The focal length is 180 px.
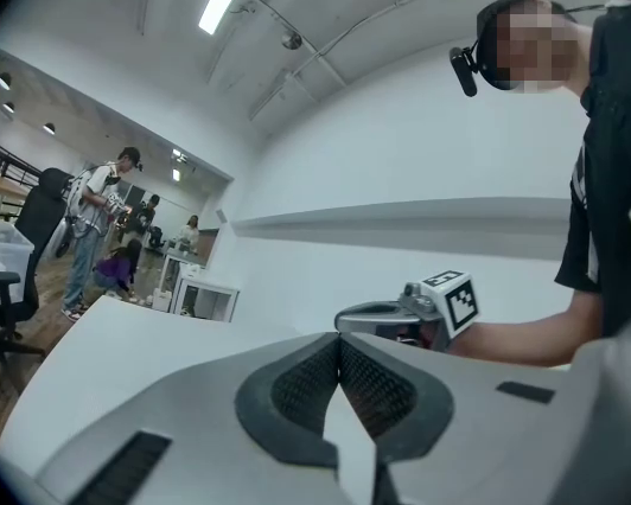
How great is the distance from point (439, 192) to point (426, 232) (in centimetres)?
21.1

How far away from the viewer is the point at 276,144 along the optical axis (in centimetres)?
221.9

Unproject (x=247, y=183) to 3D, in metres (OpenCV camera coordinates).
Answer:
(-1.047, -1.036, 2.537)

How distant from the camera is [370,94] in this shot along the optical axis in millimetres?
1103

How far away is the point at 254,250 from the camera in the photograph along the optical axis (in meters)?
1.88

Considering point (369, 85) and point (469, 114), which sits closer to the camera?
point (469, 114)

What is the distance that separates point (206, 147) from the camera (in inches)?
86.01

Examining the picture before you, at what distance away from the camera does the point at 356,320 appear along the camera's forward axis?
21.9cm

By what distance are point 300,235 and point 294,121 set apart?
1822 millimetres

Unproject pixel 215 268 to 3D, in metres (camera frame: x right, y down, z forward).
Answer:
(-1.378, 0.229, 2.330)

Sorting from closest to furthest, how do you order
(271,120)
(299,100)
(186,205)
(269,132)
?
1. (299,100)
2. (271,120)
3. (269,132)
4. (186,205)

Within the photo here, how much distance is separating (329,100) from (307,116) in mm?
331

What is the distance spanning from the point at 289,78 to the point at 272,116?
0.90 metres

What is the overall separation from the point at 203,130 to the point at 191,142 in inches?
10.21

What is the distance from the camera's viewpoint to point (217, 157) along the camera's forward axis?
2.30m

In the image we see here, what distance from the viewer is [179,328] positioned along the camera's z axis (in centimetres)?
61.7

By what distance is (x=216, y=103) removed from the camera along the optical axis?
2.10 metres

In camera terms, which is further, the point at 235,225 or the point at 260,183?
the point at 235,225

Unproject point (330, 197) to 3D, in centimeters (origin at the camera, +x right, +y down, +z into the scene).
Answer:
(8.4, -32.2, 100.9)

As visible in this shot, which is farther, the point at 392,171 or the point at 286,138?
the point at 286,138

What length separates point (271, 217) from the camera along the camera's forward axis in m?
1.53

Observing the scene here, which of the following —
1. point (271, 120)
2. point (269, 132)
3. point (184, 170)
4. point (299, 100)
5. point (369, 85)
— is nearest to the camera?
point (369, 85)

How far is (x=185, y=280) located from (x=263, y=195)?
1.14 m
